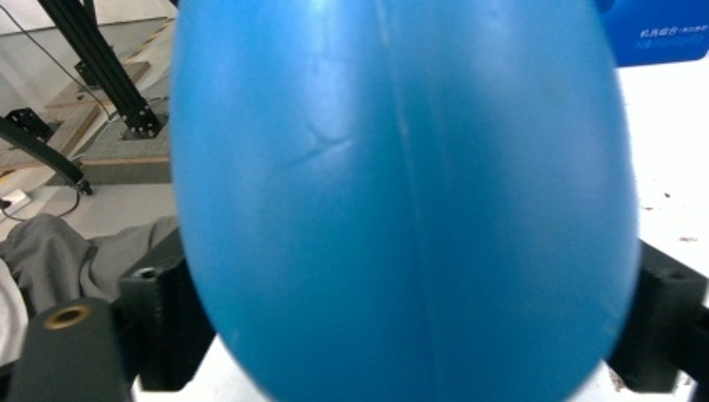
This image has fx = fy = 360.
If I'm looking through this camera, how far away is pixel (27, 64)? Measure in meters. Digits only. 2.211
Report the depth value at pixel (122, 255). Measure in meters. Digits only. 0.349
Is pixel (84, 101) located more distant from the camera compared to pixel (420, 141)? Yep.
